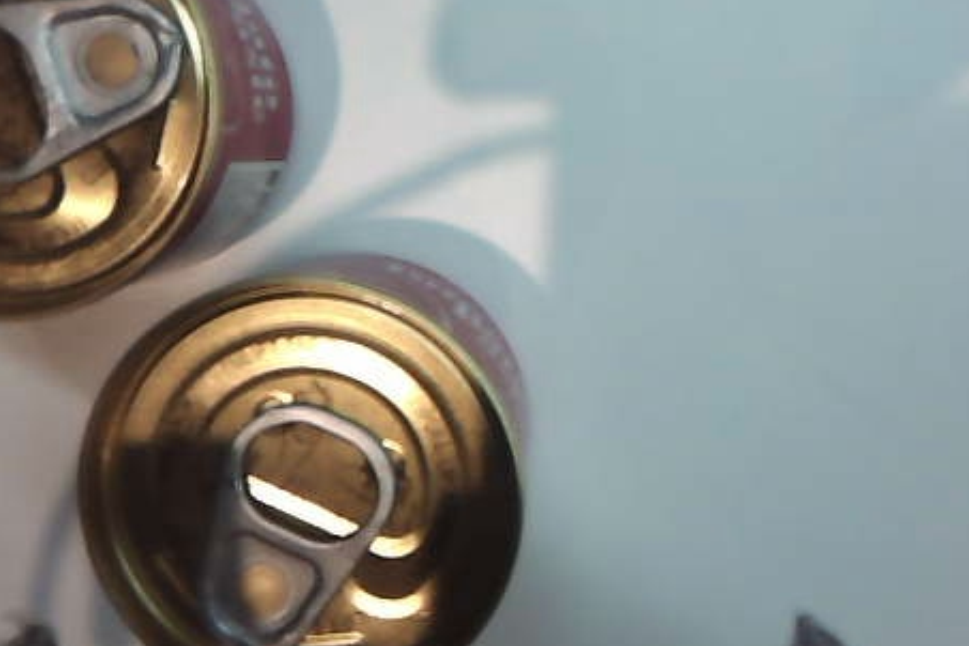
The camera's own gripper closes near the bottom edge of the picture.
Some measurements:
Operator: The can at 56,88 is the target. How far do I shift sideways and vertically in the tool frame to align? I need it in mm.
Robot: left: 47 mm / up: 37 mm
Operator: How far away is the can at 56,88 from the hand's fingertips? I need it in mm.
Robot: 75 mm
